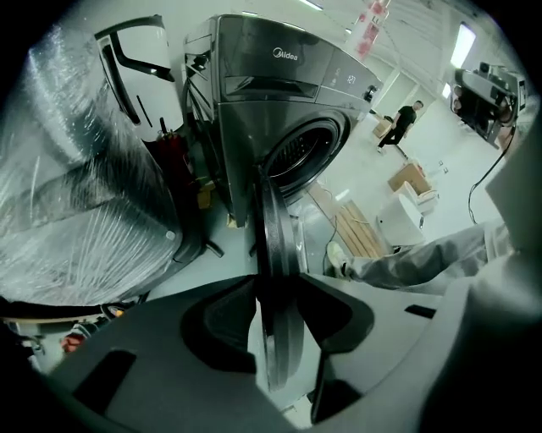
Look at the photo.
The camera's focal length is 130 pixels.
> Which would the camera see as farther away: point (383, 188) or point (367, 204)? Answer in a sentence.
My answer is point (383, 188).
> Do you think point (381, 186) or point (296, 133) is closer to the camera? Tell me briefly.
Point (296, 133), I think.
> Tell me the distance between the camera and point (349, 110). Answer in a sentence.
It's about 0.30 metres away.
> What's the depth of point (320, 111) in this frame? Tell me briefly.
About 0.26 metres from the camera.
